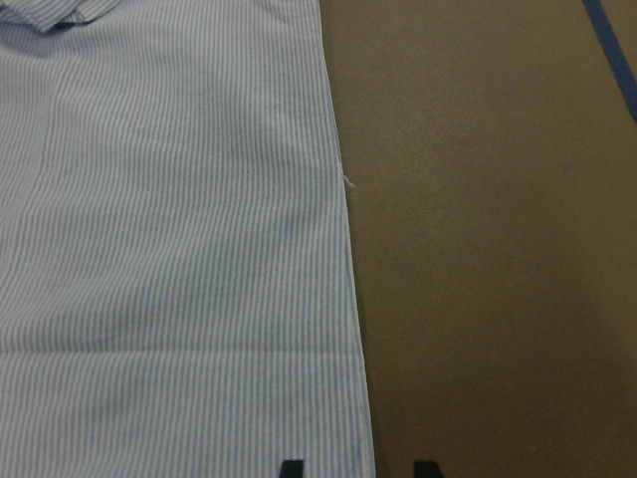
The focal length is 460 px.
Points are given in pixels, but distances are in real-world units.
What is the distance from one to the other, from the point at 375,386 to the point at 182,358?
78mm

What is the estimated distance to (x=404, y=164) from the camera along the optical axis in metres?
0.222

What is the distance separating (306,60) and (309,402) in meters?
0.177

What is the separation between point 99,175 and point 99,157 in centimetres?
1.0

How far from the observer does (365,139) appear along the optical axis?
0.229 metres

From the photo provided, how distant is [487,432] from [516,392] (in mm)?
19

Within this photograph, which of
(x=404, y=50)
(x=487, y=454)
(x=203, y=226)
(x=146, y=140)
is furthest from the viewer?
(x=404, y=50)

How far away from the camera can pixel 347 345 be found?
184 millimetres

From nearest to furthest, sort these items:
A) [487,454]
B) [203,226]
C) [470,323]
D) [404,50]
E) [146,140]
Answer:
[487,454] < [470,323] < [203,226] < [146,140] < [404,50]

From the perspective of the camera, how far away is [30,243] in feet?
0.695

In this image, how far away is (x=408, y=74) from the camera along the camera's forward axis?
9.71 inches

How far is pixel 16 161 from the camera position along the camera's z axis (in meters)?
0.234

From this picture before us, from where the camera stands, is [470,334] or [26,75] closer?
[470,334]

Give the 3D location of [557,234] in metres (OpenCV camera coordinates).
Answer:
(0.105, -0.001, 0.202)

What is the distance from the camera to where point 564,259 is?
7.76 inches

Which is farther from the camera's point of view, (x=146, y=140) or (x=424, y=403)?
(x=146, y=140)

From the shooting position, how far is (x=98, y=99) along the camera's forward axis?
0.247 metres

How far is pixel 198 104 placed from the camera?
0.792 ft

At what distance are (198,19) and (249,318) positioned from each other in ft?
0.601

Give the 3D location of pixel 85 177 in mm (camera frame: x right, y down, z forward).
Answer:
(-116, -30, 227)

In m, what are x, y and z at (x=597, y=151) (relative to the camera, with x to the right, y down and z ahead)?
(0.133, -0.041, 0.220)

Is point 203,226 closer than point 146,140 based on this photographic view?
Yes

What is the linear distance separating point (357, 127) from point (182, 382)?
14.4 centimetres
